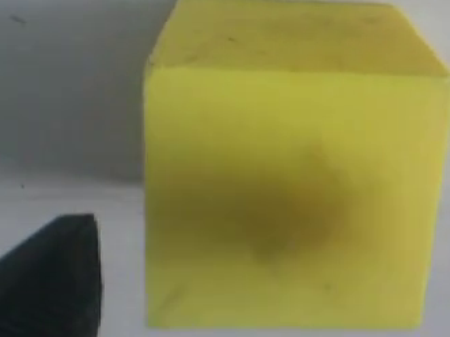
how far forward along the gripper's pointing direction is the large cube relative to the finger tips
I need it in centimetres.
1.5 centimetres
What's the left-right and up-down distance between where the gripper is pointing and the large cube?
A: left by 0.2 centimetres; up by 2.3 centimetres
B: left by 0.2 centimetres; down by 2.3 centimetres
A: left by 0.2 centimetres; up by 2.3 centimetres
